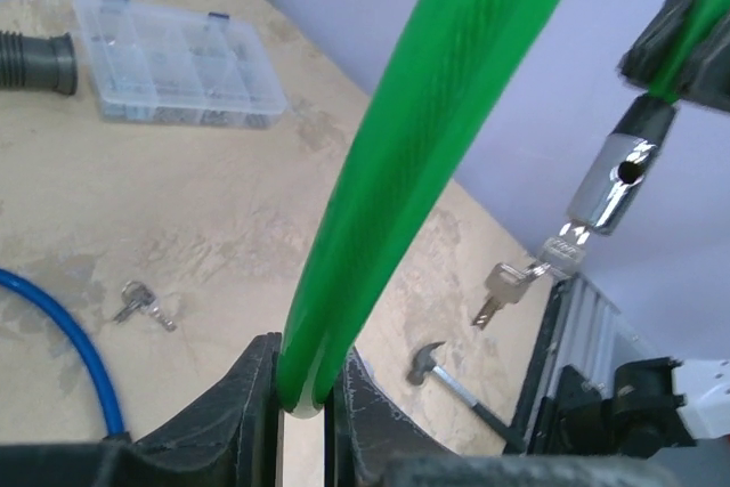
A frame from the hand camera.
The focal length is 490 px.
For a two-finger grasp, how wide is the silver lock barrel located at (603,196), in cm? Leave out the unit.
2.1
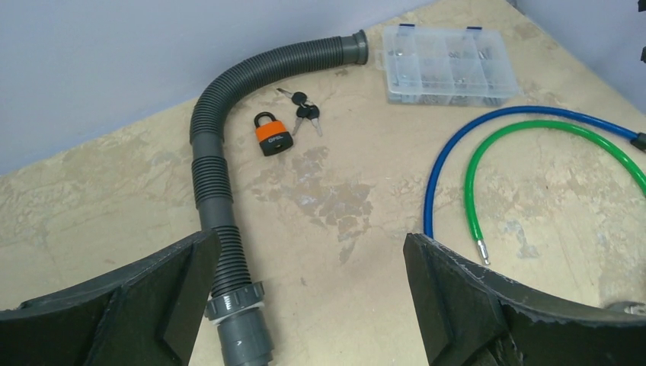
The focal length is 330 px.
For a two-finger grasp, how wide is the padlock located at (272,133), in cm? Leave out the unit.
4.1
